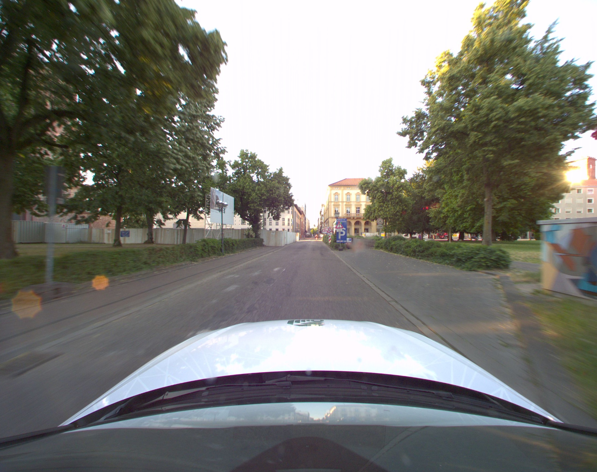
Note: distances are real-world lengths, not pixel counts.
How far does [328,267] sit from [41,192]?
15.9m

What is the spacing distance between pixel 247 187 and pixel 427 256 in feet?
55.5

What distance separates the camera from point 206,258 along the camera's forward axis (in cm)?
1344

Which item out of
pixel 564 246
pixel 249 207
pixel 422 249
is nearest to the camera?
pixel 564 246

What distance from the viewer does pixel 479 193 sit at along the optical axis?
17.3 m

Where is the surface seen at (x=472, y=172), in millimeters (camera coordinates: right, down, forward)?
(12333, -4427, 16170)

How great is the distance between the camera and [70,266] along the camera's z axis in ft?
20.0

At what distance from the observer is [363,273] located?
9.05 meters

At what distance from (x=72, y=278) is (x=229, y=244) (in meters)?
11.0

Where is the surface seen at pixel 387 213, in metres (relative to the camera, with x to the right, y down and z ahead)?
(12.56, -3.00, 32.94)

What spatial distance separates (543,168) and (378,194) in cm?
2355

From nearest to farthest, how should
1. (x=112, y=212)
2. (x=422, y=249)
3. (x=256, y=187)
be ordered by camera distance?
(x=422, y=249) → (x=112, y=212) → (x=256, y=187)

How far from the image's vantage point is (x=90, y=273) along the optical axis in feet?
21.9

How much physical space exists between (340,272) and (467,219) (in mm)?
19525

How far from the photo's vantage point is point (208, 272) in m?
8.85

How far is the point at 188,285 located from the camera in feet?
23.2

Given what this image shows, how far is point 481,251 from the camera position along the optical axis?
9.17 metres

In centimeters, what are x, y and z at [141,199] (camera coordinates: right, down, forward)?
(-1306, -279, 1815)

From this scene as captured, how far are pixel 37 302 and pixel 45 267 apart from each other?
51.5 inches

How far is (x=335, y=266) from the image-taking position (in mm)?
11079

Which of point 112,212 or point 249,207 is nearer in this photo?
point 112,212

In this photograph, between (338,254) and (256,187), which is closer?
(338,254)
